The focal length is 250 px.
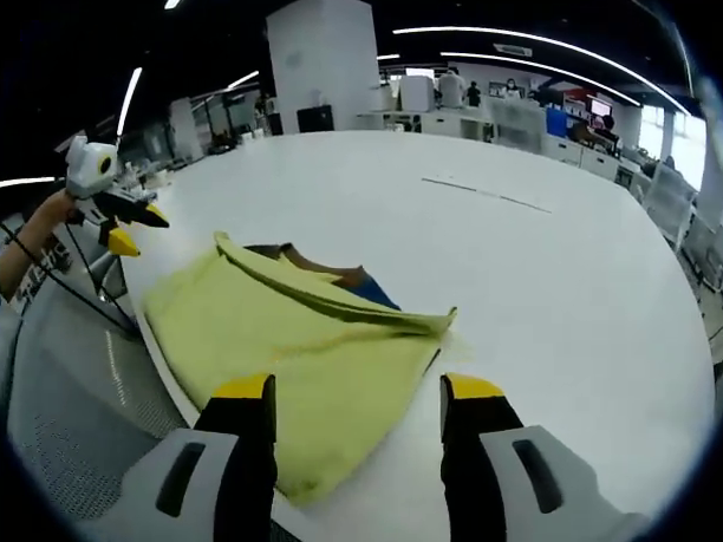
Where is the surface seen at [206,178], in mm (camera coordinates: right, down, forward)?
(-617, -365, 806)

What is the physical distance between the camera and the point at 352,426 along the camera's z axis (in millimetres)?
154

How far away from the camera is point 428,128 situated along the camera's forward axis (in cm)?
201.7

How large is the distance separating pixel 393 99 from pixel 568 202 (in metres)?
2.407

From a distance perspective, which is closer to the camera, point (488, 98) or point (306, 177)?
point (306, 177)

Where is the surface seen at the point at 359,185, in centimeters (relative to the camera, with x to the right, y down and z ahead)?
(-0.4, -17.8, 50.1)

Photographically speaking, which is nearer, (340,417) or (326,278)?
(340,417)

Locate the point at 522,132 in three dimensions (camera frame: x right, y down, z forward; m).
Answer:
(1.169, -0.994, 1.323)

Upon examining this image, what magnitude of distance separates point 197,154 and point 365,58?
15.589ft

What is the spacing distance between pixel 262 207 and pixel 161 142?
6.592 meters

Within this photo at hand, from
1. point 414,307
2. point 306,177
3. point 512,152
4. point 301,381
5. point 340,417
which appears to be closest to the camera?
point 340,417

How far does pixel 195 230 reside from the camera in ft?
1.432

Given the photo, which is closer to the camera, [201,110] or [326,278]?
[326,278]

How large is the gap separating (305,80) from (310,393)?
3.268 meters

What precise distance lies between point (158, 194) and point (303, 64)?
8.296ft

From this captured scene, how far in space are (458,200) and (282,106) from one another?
3.285 m

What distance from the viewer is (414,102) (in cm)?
198.5

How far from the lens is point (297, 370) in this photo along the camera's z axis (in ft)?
0.641

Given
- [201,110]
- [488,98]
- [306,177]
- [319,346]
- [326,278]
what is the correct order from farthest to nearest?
[201,110] > [488,98] > [306,177] > [326,278] > [319,346]

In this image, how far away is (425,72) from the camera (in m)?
3.691

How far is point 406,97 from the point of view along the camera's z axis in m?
1.981

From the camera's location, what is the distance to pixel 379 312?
21.5 cm

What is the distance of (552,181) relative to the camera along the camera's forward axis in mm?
508
